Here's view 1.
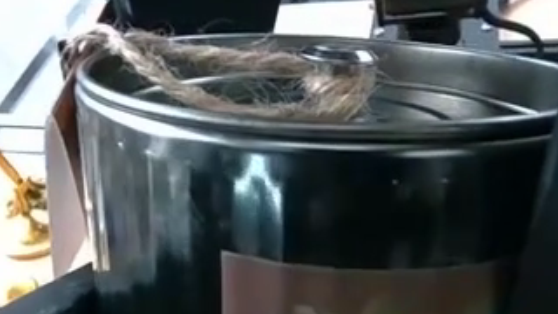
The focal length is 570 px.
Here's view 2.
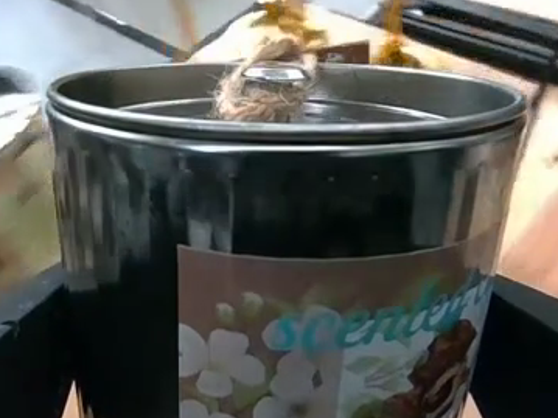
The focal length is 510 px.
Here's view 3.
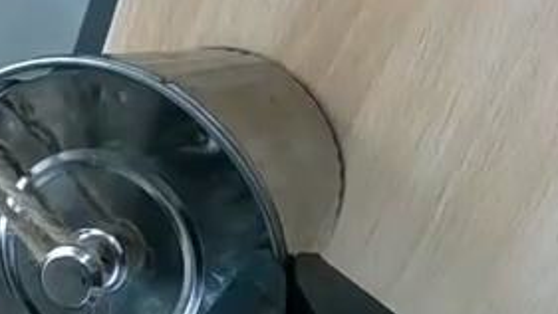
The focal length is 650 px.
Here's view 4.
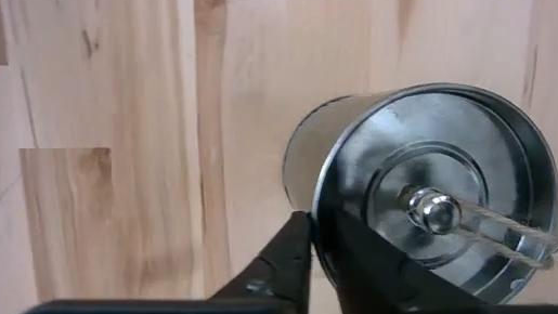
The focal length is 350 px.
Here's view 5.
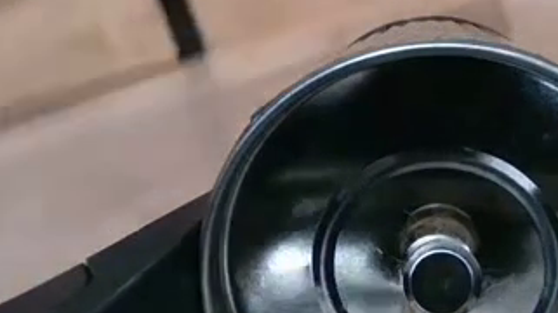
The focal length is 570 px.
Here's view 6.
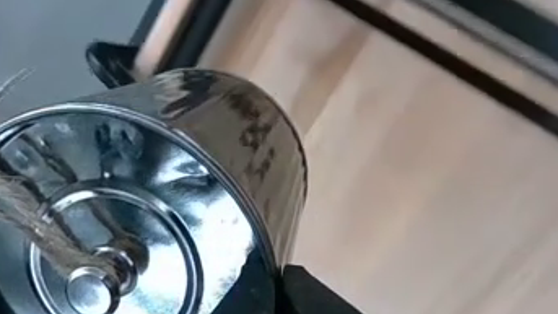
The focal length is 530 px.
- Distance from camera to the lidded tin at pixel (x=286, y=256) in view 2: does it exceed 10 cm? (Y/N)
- N
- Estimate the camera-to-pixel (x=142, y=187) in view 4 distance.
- approximately 16.1 cm
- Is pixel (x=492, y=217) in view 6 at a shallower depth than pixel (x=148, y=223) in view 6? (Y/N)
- N
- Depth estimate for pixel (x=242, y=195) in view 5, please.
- approximately 8.8 cm
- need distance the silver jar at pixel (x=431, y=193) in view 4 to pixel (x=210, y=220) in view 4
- approximately 10.1 cm
